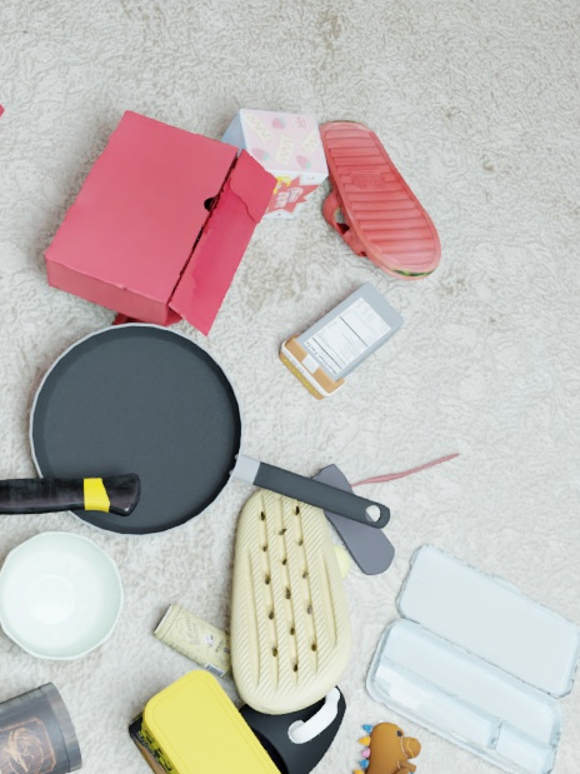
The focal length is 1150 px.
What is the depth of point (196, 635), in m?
1.069
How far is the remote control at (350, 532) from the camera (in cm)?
117.8
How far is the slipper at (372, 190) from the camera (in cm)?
131.1
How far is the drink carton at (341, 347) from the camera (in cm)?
124.2
